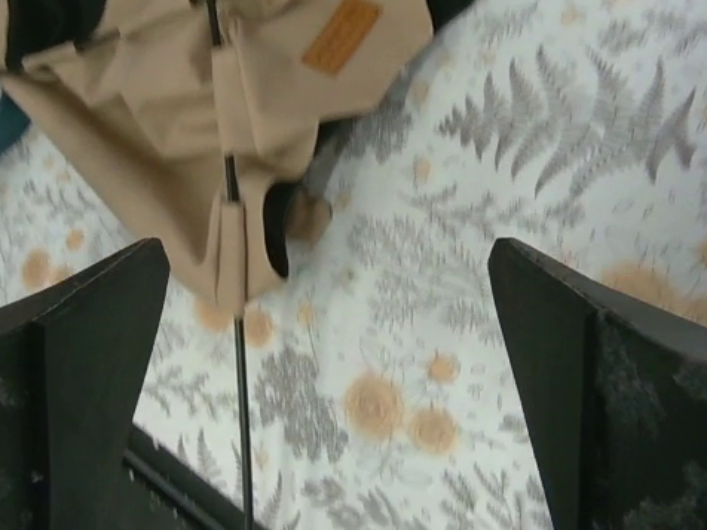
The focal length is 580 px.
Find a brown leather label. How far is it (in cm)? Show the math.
Pixel: (357, 14)
Edges: (317, 71), (367, 0)
Size in the image = sqrt((367 - 317)**2 + (71 - 0)**2) = 87 px
Real size ~ 6.4 cm
Depth = focal length * real size / size in the image = 580 * 6.4 / 87 = 42.7 cm
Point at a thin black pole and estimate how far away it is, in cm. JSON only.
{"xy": [230, 177], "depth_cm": 37.7}
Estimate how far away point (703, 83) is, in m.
0.34
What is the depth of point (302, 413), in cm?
40.2
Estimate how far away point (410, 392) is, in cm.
37.4
